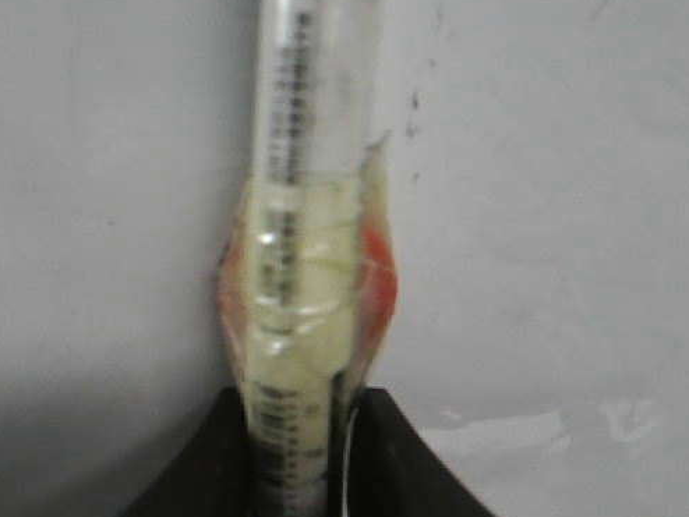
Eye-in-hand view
**Question:** Depth to the spot at pixel [470, 113], please.
**Answer:** 11.1 cm

**Question:** What's the depth of the spot at pixel [590, 314] in this frame?
**Answer:** 12.9 cm

**Question:** Give the 3D distance separating the spot at pixel [647, 109] and the spot at pixel [380, 477].
**Answer:** 7.3 cm

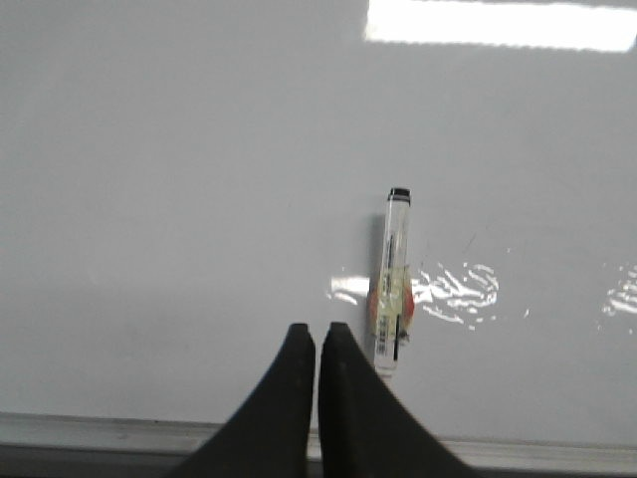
**Question:** Depth to the spot at pixel [294, 246], please.
**Answer:** 33.5 cm

**Question:** What's the depth of the spot at pixel [407, 268] in this frame?
**Answer:** 32.8 cm

**Question:** Give the 3D distance separating the spot at pixel [294, 246] and the spot at pixel [407, 268].
**Answer:** 7.8 cm

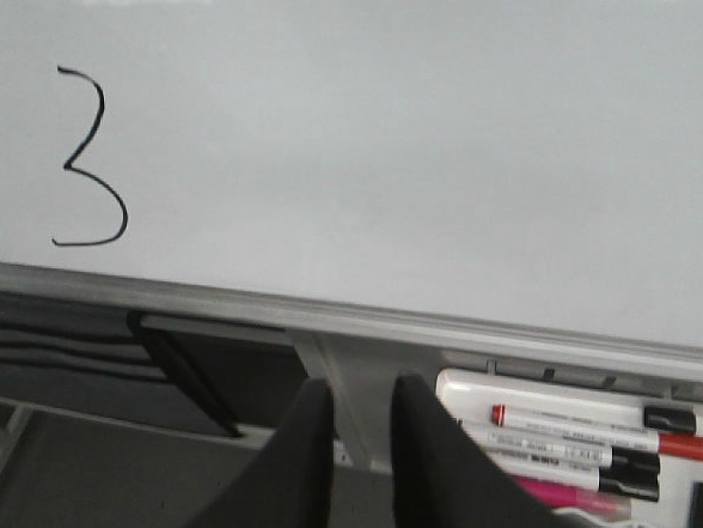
**Question:** Depth to the spot at pixel [586, 377], please.
**Answer:** 41.2 cm

**Question:** What's the depth of the spot at pixel [279, 438] in this frame?
**Answer:** 8.9 cm

**Question:** Give the 3D distance separating the spot at pixel [586, 377] and the spot at pixel [279, 438].
**Answer:** 37.2 cm

